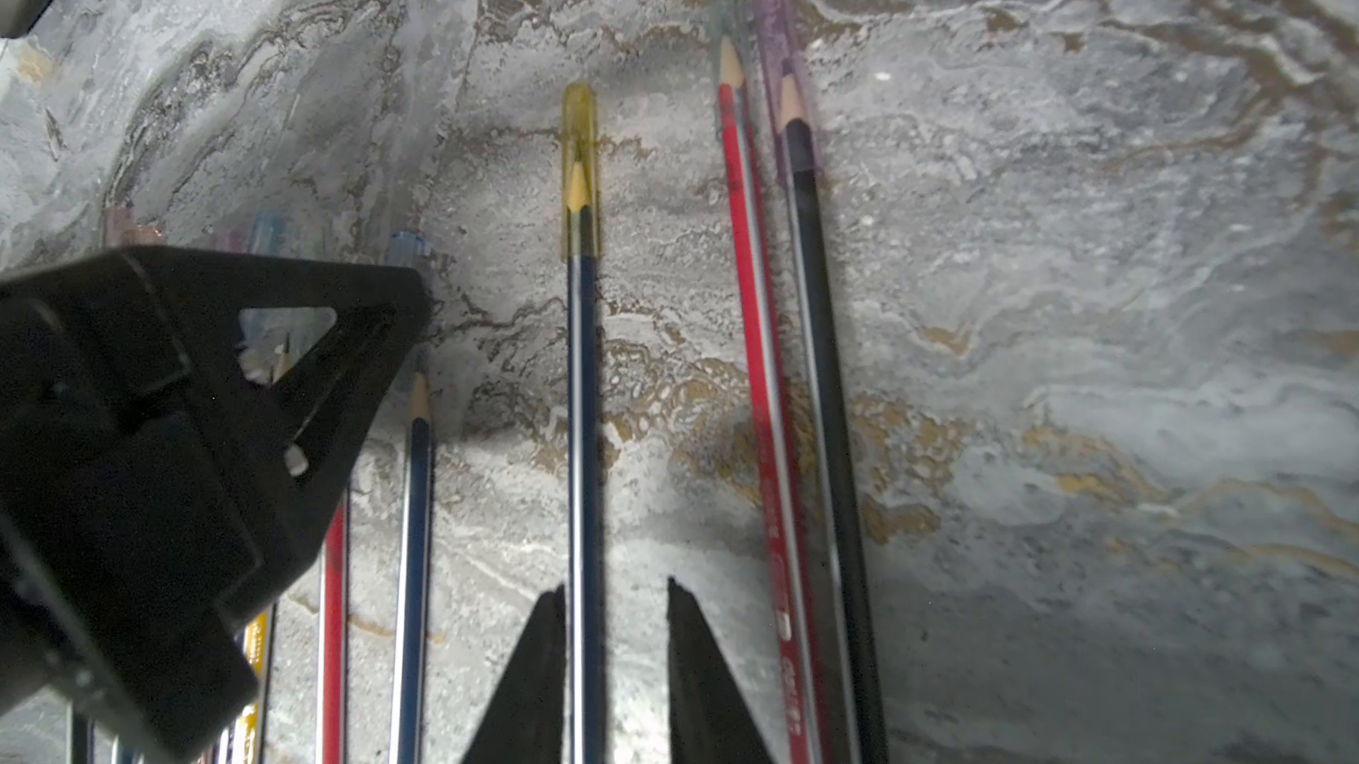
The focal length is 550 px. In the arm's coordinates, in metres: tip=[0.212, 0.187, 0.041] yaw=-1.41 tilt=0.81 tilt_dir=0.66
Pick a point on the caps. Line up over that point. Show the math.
Caps: pixel (578, 117)
Going straight down, the gripper lands at: (688, 587)
Offset right in the image ~ -0.029 m
Offset up in the image ~ 0.114 m
Image right, in the arm's axes = (cos(yaw), sin(yaw)) = (cos(-1.41), sin(-1.41)) = (0.160, -0.987)
Image up, in the arm's axes = (-sin(yaw), cos(yaw)) = (0.987, 0.160)
Move = offset right * image right + offset up * image up = -0.029 * (0.160, -0.987) + 0.114 * (0.987, 0.160) = (0.108, 0.047) m
Goal = tip + move = (0.212, 0.187) + (0.108, 0.047) = (0.320, 0.234) m
Distance to move = sqrt(0.108**2 + 0.047**2) = 0.118 m
Lined up already (within 0.02 m)? 0.118 >= 0.02, so no
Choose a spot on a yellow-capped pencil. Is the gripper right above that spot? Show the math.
Yellow-capped pencil: pixel (583, 429)
Going straight down, the gripper lands at: (688, 587)
Offset right in the image ~ -0.027 m
Offset up in the image ~ 0.033 m
Image right, in the arm's axes = (cos(yaw), sin(yaw)) = (cos(-1.41), sin(-1.41)) = (0.160, -0.987)
Image up, in the arm's axes = (-sin(yaw), cos(yaw)) = (0.987, 0.160)
Move = offset right * image right + offset up * image up = -0.027 * (0.160, -0.987) + 0.033 * (0.987, 0.160) = (0.028, 0.032) m
Goal = tip + move = (0.212, 0.187) + (0.028, 0.032) = (0.240, 0.219) m
Distance to move = sqrt(0.028**2 + 0.032**2) = 0.043 m
Lined up (within 0.02 m)? 0.043 >= 0.02, so no
